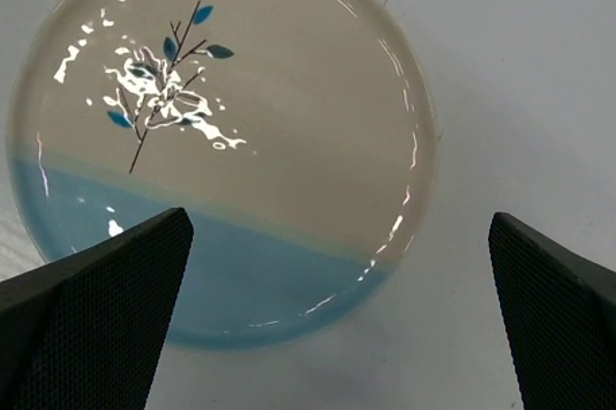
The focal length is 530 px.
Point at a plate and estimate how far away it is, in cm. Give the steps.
Pixel: (220, 77)
Edge pixels: (47, 20), (404, 253)
Apparent size = √((404 − 47)² + (253 − 20)²) = 426 px
True size ≈ 21.3 cm
Distance from the camera = focal length × true size / apparent size = 530 × 21.3 / 426 = 26.5 cm
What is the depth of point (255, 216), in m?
0.27
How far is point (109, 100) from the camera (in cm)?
25.3
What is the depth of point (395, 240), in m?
0.29
